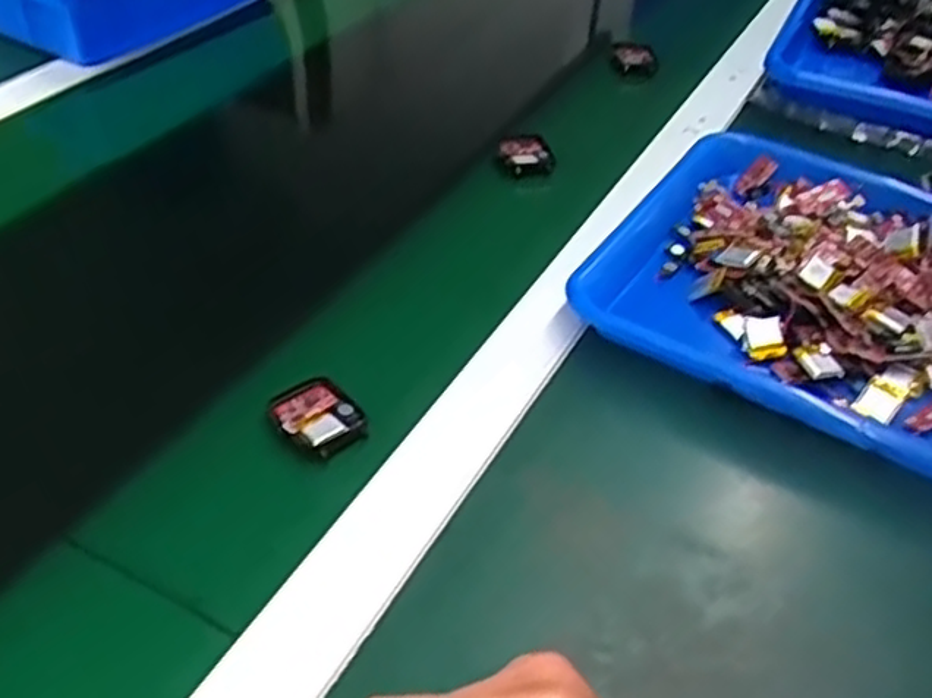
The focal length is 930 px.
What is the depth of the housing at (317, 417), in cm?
45.2
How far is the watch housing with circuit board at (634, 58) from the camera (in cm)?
81.4
